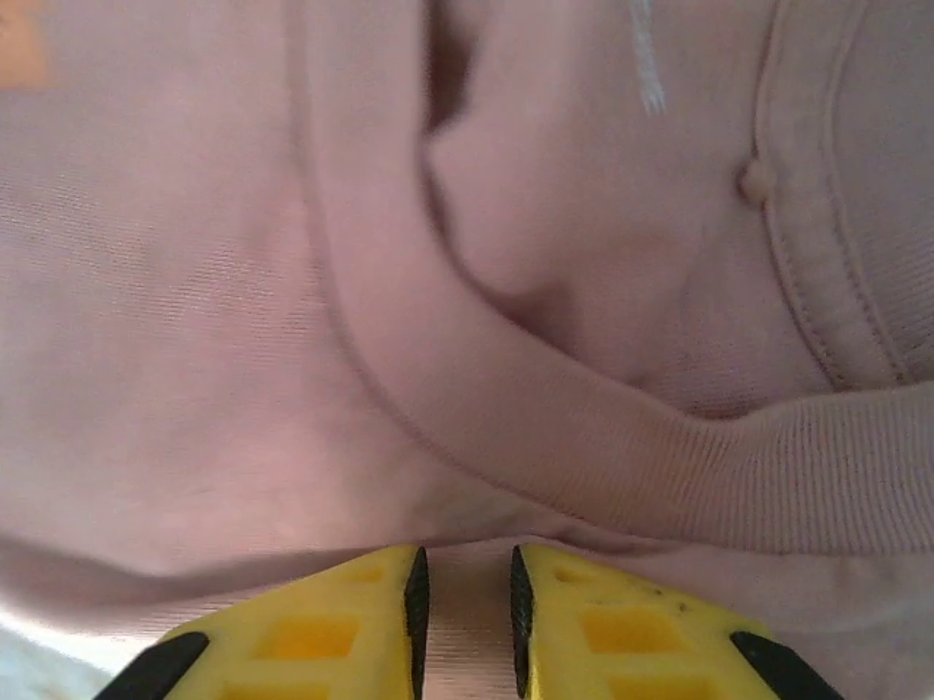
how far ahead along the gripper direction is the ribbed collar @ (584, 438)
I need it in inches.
Approx. 0.6 in.

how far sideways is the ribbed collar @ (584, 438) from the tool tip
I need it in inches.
Maybe 0.8 in to the right.

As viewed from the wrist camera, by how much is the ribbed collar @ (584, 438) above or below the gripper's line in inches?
That's 0.6 in up, gripper frame.

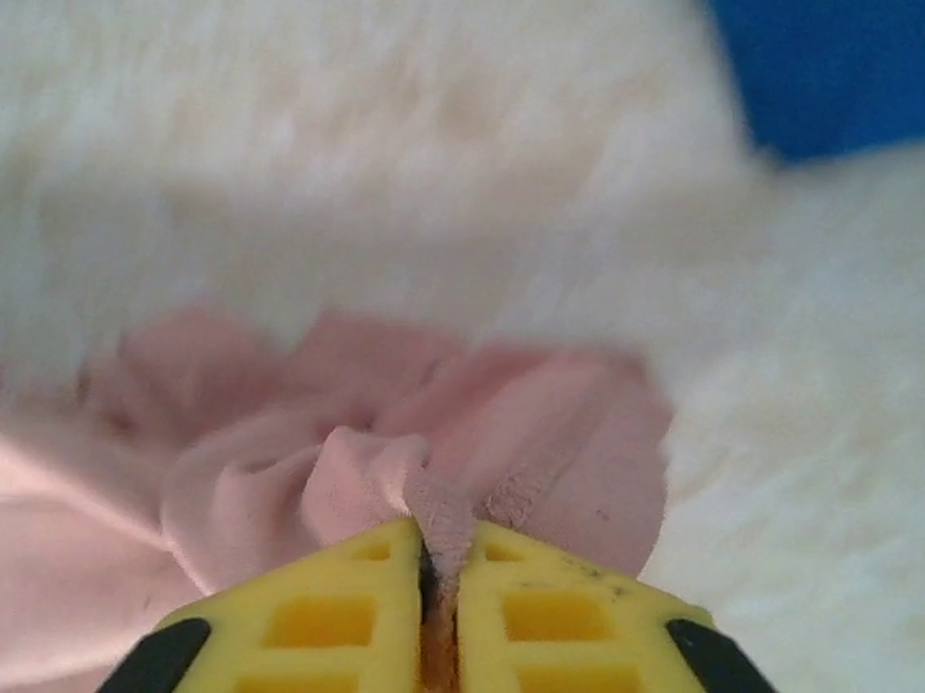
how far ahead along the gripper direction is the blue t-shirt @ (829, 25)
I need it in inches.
Approx. 8.3 in.

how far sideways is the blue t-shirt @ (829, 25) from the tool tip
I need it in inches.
Maybe 6.2 in to the right.

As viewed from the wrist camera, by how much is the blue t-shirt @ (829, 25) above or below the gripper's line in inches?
That's 2.5 in up, gripper frame.

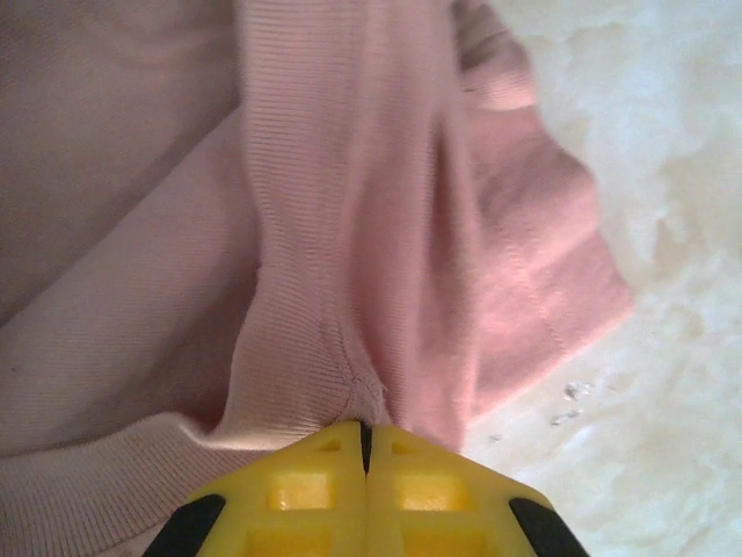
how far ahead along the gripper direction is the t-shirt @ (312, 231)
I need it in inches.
Approx. 1.0 in.

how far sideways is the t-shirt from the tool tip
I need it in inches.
Maybe 0.5 in to the left.

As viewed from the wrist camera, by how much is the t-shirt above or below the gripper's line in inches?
That's 1.5 in up, gripper frame.

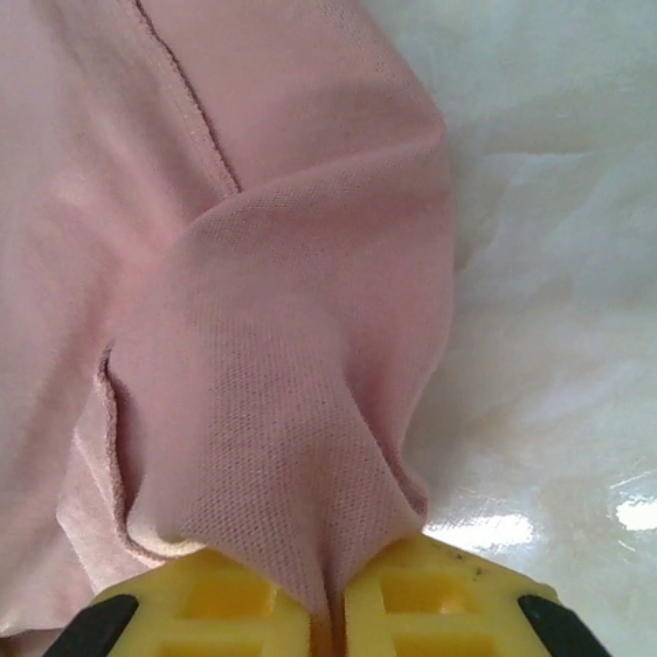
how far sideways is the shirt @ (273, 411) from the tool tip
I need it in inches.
Maybe 0.3 in to the left.

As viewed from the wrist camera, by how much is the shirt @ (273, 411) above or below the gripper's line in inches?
That's 1.1 in up, gripper frame.

